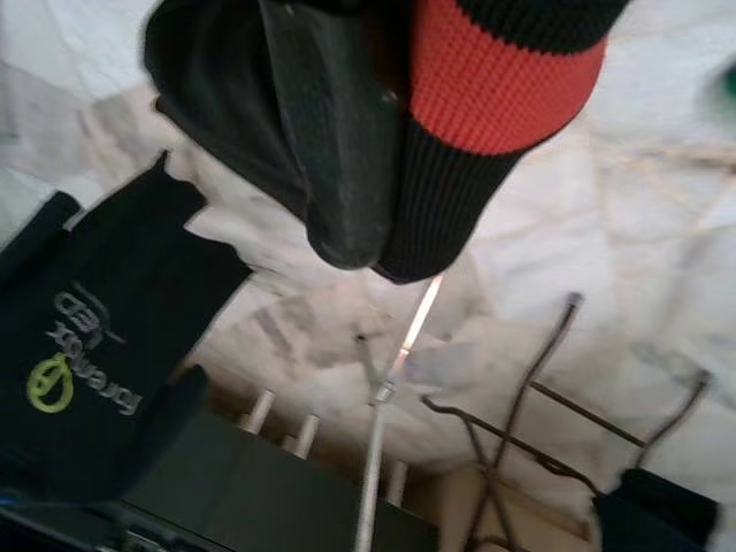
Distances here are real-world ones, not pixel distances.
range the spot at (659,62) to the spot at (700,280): 47 cm
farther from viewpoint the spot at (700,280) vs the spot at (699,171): The spot at (700,280)
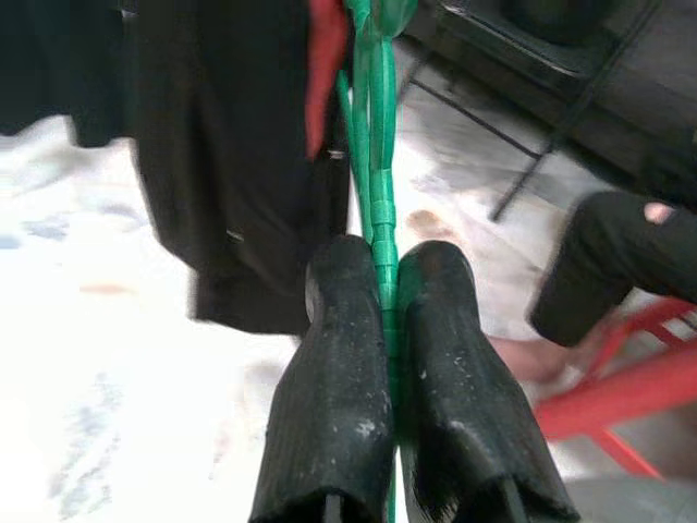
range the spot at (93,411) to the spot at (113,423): 4 cm
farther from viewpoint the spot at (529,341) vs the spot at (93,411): The spot at (529,341)
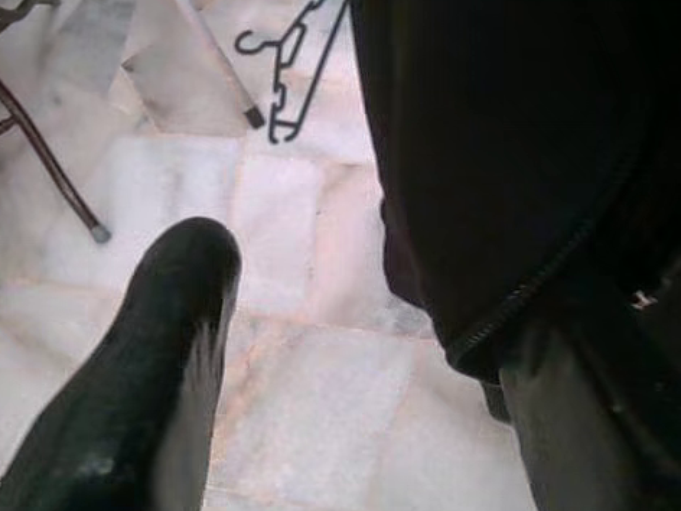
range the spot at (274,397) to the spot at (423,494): 22 cm
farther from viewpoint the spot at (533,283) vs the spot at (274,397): The spot at (274,397)
